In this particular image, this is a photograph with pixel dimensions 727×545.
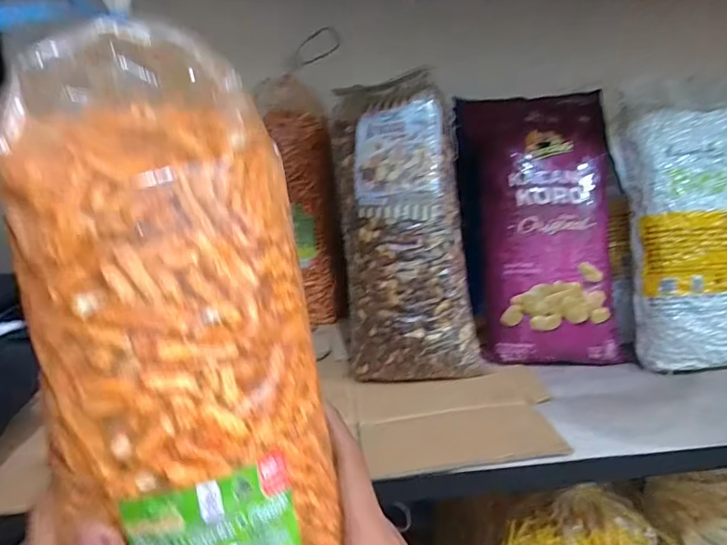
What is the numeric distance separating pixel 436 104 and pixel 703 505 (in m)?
0.732

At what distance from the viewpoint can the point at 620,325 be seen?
762mm

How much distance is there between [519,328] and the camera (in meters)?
0.718

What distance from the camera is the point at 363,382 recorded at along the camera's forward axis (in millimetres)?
730

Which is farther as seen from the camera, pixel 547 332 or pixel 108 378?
pixel 547 332

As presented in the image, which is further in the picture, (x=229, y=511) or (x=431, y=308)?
(x=431, y=308)

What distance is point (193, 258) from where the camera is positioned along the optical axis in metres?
0.224

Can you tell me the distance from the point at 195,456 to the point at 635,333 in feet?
2.336

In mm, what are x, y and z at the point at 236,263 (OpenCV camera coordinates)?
(-62, -4, 237)

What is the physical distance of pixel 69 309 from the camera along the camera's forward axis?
21.6cm

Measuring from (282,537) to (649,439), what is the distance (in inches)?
19.00

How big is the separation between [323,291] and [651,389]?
57.7 centimetres

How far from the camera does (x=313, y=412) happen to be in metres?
0.269

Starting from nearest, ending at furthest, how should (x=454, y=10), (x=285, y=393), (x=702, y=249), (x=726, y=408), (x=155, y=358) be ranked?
(x=155, y=358) < (x=285, y=393) < (x=726, y=408) < (x=702, y=249) < (x=454, y=10)

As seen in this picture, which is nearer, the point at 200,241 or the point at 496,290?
the point at 200,241

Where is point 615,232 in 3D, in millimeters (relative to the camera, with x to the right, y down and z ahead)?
(419, -66, 781)

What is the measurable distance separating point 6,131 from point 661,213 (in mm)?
753

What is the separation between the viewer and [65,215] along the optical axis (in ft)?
0.713

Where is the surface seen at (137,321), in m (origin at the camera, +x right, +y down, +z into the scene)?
(-0.100, 0.022, 0.214)

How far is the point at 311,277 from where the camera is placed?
36.42 inches

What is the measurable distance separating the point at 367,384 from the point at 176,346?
53.5 cm

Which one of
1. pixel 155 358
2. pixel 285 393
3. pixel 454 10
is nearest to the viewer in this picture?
pixel 155 358

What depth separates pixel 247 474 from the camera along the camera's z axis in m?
0.225
